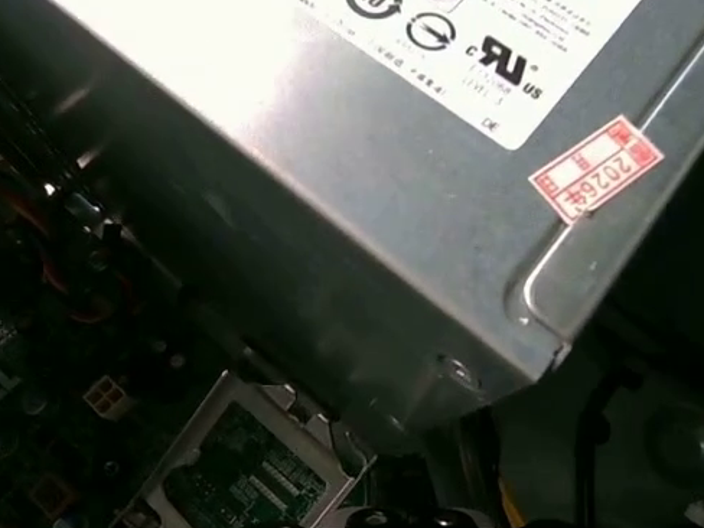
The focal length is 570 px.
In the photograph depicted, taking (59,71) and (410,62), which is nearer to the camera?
(410,62)

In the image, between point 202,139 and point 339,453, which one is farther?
point 339,453

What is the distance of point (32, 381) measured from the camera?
18.8 centimetres

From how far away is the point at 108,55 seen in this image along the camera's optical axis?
0.068 meters

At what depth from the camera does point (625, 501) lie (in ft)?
0.633

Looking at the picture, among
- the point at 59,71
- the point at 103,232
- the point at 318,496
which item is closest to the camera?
the point at 59,71

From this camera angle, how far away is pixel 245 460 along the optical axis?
0.183 m

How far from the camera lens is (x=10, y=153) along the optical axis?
0.606ft

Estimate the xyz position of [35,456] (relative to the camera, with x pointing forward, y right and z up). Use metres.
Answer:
(0.179, -0.099, -0.060)

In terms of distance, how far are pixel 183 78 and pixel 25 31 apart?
42mm

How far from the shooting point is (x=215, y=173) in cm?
7.5

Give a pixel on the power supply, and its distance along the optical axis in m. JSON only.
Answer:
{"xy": [336, 120], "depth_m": 0.062}

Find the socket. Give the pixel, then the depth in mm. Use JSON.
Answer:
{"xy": [245, 472], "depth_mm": 182}

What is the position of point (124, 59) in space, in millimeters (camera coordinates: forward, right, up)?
(65, -26, 23)

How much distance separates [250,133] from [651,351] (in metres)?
0.197

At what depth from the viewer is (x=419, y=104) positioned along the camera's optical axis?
0.207ft

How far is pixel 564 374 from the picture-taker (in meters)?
0.207

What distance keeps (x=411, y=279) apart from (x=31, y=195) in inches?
6.89

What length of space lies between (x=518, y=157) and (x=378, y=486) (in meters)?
0.098
